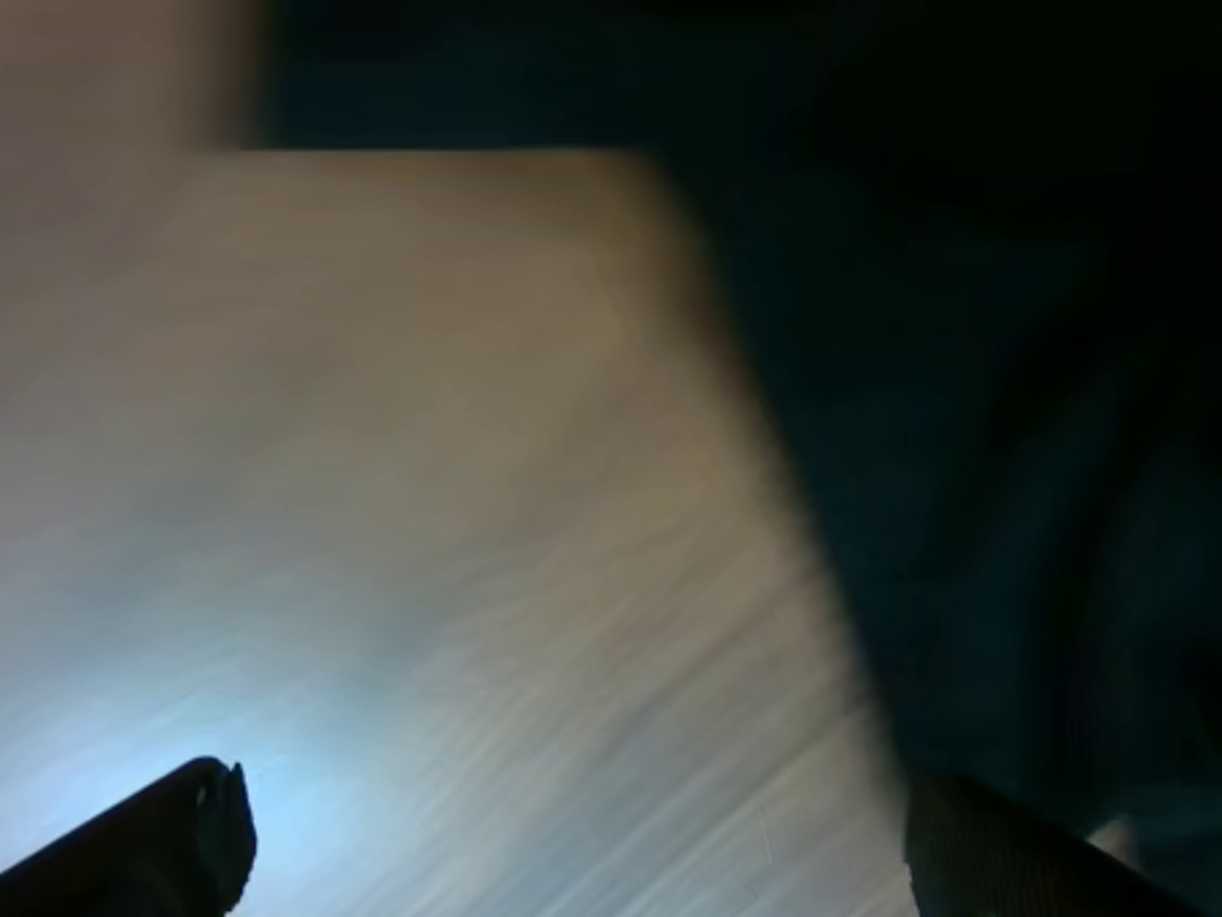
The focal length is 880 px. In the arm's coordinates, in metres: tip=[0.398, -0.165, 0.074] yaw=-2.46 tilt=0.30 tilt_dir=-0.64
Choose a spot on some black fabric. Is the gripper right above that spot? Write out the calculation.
Black fabric: pixel (1066, 211)
Going straight down, the gripper lands at: (610, 595)
Gap right in the picture ≈ 0.083 m
Gap up in the picture ≈ 0.075 m
Picture right, in the arm's axes = (cos(yaw), sin(yaw)) = (cos(-2.46), sin(-2.46)) = (-0.777, -0.630)
Picture up, in the arm's axes = (-sin(yaw), cos(yaw)) = (0.630, -0.777)
Move = gap right × picture right + gap up × picture up = 0.083 × (-0.777, -0.630) + 0.075 × (0.630, -0.777) = (-0.017, -0.111) m
New position = tip + move = (0.398, -0.165) + (-0.017, -0.111) = (0.381, -0.276) m
Distance to move = √((-0.017)² + (-0.111)²) = 0.112 m
Lined up (within 0.02 m)? 0.112 ≥ 0.02, so no
